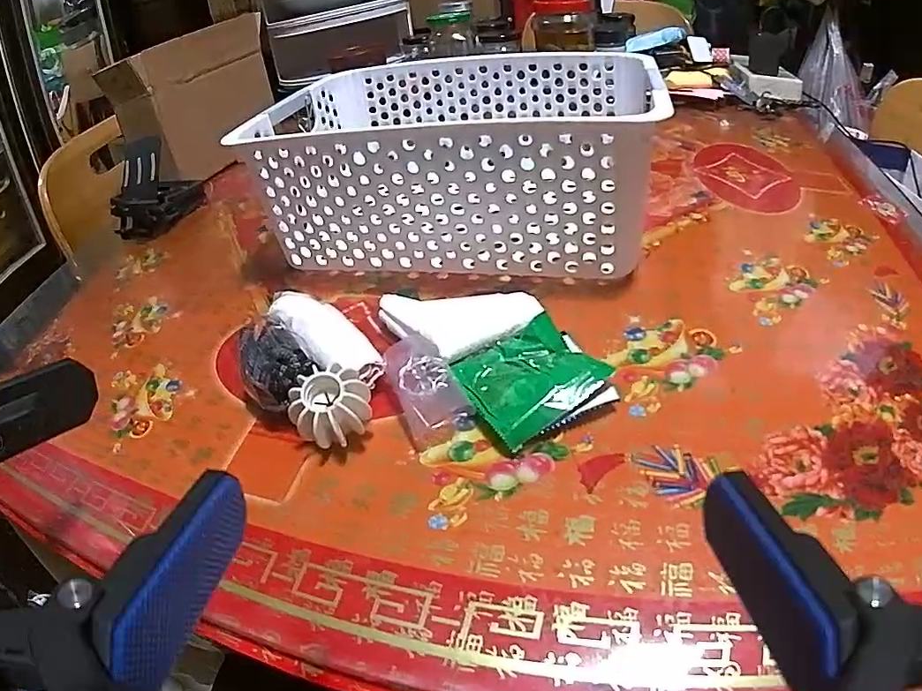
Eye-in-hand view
the green packet physical width = 61 millimeters
sensor-to-green packet distance = 277 millimeters
the white perforated basket z distance from camera = 311 millimeters
depth of the cardboard box at pixel (188, 90) = 585 millimeters
